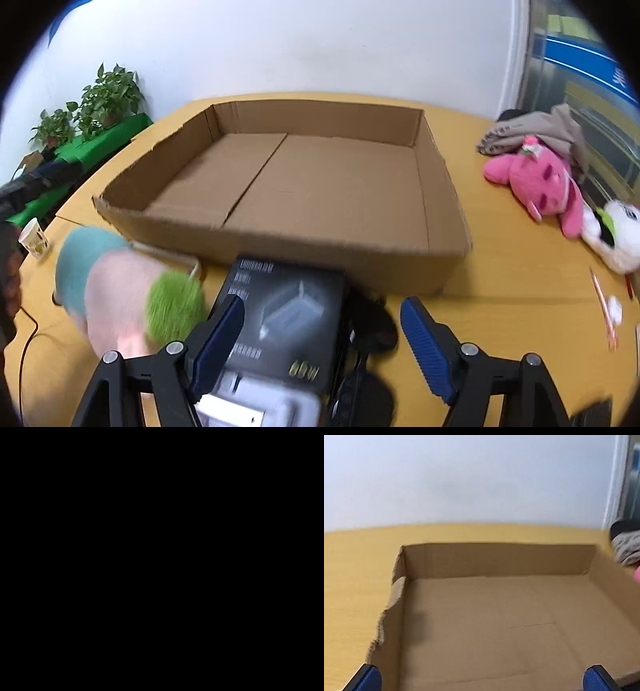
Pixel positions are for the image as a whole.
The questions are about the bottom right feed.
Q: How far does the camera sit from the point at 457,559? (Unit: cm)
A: ~49.8 centimetres
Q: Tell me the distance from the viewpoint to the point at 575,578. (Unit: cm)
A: ~55.8 centimetres
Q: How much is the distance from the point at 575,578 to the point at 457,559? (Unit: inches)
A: ~11.2 inches
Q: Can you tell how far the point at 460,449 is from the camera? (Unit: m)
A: ~0.819 metres
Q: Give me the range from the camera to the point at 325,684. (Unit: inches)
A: ~9.7 inches
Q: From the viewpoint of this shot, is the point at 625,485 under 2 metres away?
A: Yes
